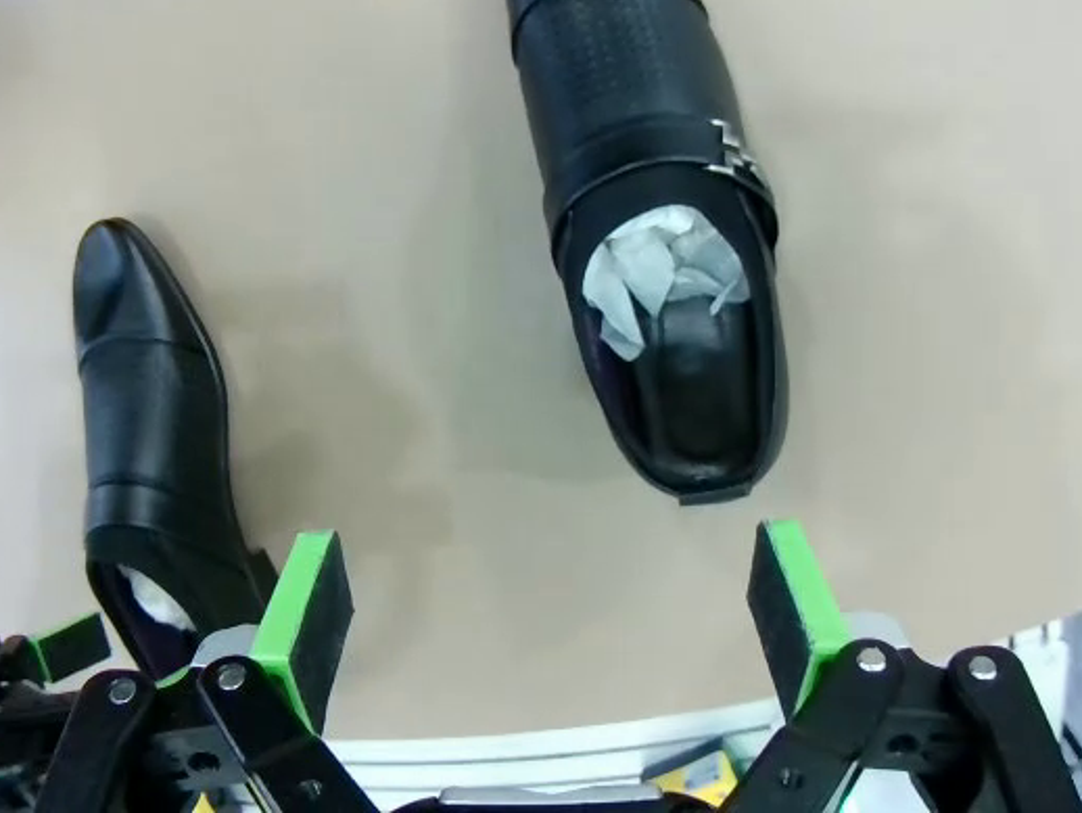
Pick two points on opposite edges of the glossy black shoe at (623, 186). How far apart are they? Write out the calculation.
True size: about 7.4 cm
Opposite edges: (547, 202), (751, 160)
Size in the image = sqrt((751 - 547)^2 + (202 - 160)^2) = 208 px
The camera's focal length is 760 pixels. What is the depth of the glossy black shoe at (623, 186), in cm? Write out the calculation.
Depth = focal length * true size / size in the image = 760 * 7.4 / 208 = 27.0 cm
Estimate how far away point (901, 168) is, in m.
0.314
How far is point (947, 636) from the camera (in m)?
0.340
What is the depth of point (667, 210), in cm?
24.2
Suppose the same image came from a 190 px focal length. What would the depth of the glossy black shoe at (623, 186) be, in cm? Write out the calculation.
Depth = focal length * true size / size in the image = 190 * 7.4 / 208 = 6.8 cm
